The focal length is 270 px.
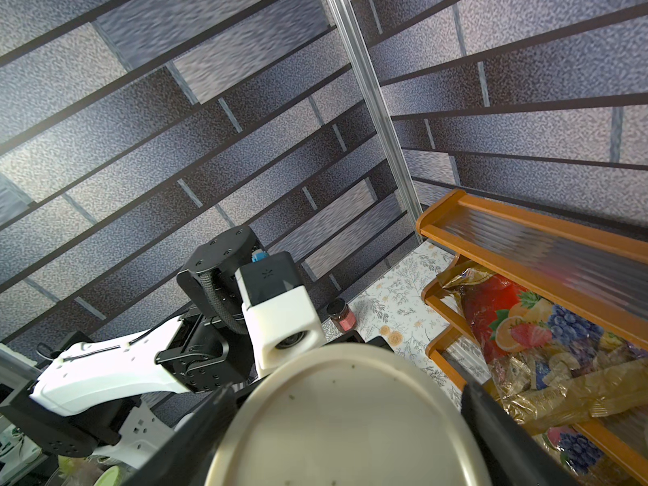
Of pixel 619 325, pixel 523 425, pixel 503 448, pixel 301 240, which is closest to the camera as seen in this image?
pixel 503 448

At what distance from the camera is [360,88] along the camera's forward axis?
2.353 ft

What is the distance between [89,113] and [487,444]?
2.445 ft

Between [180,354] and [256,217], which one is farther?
[256,217]

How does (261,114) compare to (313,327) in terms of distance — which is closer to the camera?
(313,327)

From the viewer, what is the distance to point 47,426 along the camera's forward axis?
1.110 ft

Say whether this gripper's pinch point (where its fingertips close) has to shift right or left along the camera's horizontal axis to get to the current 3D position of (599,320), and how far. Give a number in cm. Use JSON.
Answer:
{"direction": "right", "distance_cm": 24.5}

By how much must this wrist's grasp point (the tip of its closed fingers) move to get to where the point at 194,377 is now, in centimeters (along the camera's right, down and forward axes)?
(-12.6, 6.4, 16.5)

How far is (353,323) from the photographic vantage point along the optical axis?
0.776 metres

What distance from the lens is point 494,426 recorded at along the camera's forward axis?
0.235ft

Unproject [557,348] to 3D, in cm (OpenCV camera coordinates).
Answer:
(28.2, 11.9, 30.4)

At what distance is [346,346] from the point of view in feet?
0.280

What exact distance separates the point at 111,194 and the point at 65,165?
82 millimetres

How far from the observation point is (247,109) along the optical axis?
0.642 meters

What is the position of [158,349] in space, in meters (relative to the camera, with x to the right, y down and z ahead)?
(-0.159, 0.096, 0.275)

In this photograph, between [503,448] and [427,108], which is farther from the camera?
[427,108]

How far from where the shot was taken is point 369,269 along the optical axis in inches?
36.26

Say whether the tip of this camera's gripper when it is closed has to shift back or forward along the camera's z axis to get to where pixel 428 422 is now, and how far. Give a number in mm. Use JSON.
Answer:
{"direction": "back", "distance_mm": 21}

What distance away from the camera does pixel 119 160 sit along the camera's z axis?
1.956ft

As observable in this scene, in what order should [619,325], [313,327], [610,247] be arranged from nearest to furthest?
[313,327]
[619,325]
[610,247]

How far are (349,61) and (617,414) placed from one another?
30.51 inches

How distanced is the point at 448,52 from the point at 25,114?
2.502ft

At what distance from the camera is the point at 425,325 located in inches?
25.70

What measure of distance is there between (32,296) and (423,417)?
85.1cm

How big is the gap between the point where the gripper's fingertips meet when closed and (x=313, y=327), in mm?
46

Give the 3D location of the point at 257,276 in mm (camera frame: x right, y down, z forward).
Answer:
(-36, 17, 154)

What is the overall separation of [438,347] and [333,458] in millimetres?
581
